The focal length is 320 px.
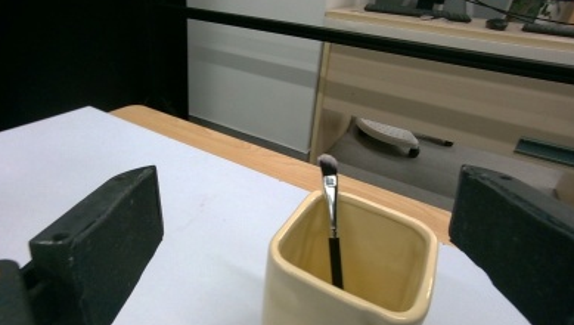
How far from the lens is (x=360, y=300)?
14.5 cm

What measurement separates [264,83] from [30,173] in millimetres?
1265

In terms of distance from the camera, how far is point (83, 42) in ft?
4.125

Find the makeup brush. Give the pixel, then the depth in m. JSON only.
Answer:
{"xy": [335, 250], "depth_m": 0.209}

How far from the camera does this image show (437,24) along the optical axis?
3.739 feet

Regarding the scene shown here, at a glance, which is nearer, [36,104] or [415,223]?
[415,223]

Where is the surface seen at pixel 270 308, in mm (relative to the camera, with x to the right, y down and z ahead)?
(-9, 80, 176)

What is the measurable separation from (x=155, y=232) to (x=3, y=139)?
1.716 ft

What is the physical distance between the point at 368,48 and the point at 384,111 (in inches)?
17.23

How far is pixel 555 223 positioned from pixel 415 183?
1.577 m

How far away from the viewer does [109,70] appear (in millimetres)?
1376

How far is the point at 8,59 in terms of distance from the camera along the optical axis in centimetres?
107.1

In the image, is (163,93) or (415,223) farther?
(163,93)

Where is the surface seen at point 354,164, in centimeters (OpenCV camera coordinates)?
(34.5, 1.1, 165.0)

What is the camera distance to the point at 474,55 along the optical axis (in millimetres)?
862

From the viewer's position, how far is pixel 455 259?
325mm

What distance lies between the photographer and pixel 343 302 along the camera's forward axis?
0.145m

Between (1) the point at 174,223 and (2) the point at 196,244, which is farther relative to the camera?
(1) the point at 174,223

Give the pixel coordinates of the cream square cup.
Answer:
(350,285)
